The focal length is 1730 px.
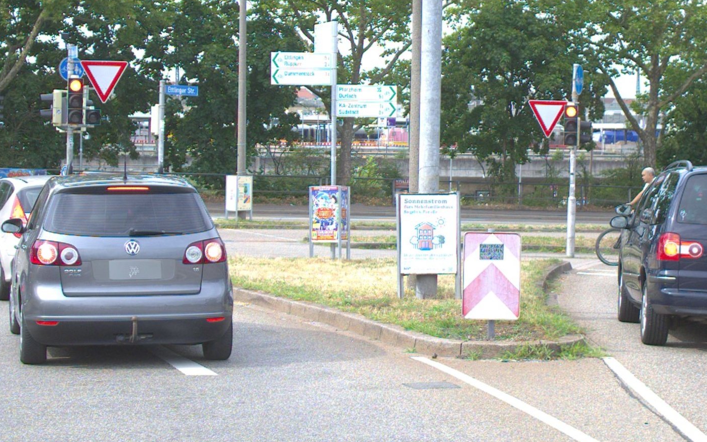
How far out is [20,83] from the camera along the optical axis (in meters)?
52.6

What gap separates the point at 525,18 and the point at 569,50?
6.25 feet

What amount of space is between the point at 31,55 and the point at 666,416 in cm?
4261

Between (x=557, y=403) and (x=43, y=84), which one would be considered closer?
(x=557, y=403)

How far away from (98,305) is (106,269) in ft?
0.94

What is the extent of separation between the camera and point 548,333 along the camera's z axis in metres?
15.4

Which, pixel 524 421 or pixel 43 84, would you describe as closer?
pixel 524 421

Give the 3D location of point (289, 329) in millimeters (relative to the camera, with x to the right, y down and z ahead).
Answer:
(-651, 1099, 17554)

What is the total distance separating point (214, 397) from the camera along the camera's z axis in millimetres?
12394

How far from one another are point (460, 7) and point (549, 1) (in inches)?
138

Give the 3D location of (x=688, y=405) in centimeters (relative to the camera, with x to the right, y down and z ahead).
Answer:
(238, 131, 1237)

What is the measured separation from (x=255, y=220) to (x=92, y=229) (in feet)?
93.8

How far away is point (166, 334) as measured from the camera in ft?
44.7

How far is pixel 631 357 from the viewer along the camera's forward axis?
15314 mm

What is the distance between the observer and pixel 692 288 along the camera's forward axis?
15.5m

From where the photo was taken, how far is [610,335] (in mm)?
17795

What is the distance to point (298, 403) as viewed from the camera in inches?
480

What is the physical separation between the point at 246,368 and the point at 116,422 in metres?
3.14

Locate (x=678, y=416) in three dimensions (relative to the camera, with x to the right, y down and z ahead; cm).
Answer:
(219, 131, 1172)

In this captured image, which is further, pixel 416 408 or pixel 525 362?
pixel 525 362

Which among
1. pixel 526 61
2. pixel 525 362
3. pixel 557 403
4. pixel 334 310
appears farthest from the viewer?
pixel 526 61

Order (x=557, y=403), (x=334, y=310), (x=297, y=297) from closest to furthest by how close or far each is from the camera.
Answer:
(x=557, y=403) < (x=334, y=310) < (x=297, y=297)

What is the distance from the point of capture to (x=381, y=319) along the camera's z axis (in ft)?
56.4
